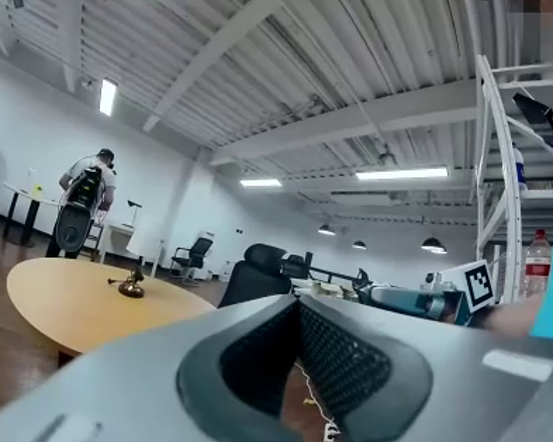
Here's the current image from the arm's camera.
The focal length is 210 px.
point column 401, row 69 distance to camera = 1820 mm.
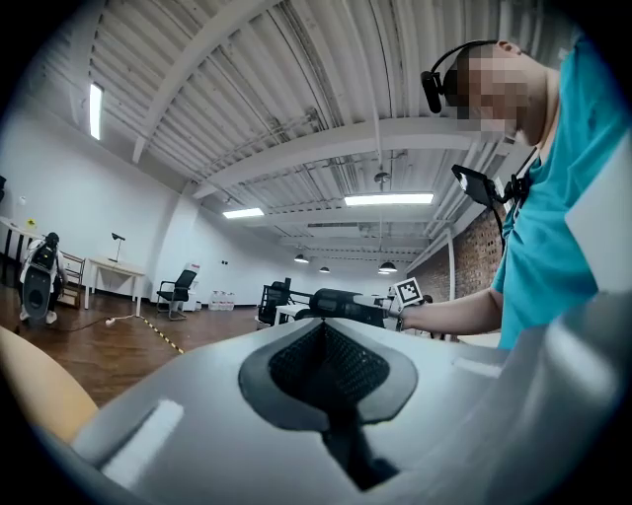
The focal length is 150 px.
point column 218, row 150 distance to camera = 2436 mm.
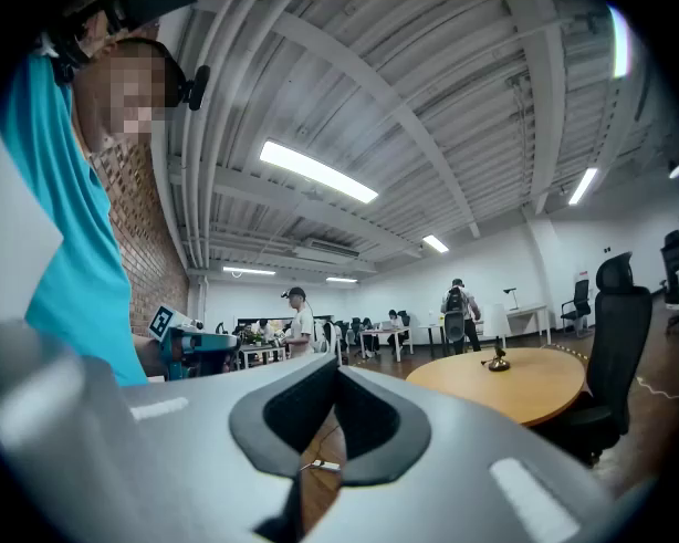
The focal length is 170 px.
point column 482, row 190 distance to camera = 2444 mm.
